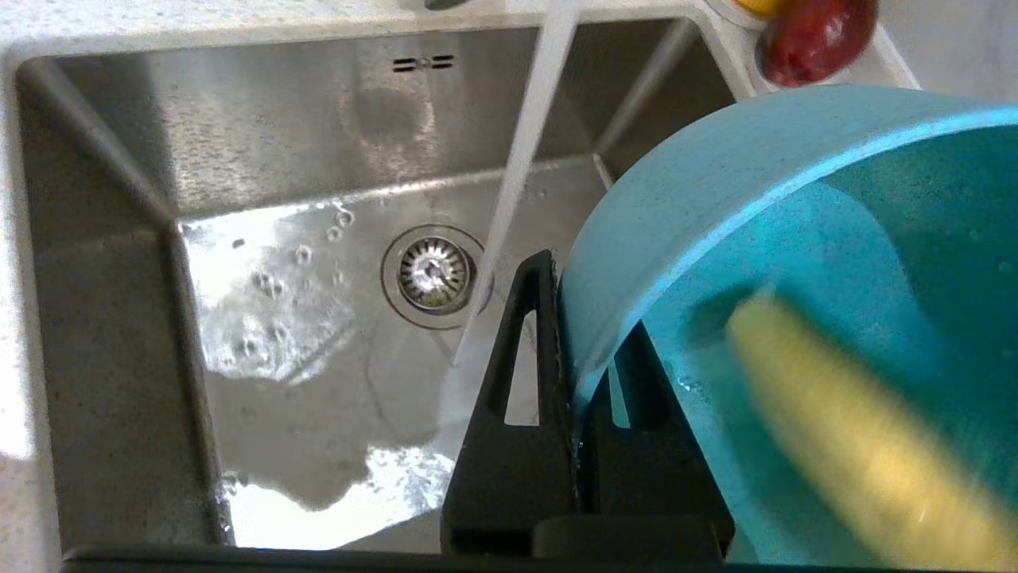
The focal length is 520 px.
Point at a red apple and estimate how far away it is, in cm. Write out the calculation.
Pixel: (820, 36)
Endpoints: (760, 43), (869, 43)
Apparent span = 869 - 760 = 109 px
True span ≈ 7.7 cm
Depth = focal length × true span / apparent span = 520 × 7.7 / 109 = 36.7 cm
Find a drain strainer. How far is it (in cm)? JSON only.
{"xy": [434, 274], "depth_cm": 53.2}
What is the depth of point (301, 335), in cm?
48.2
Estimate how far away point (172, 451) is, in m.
0.371
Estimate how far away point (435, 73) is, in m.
0.417
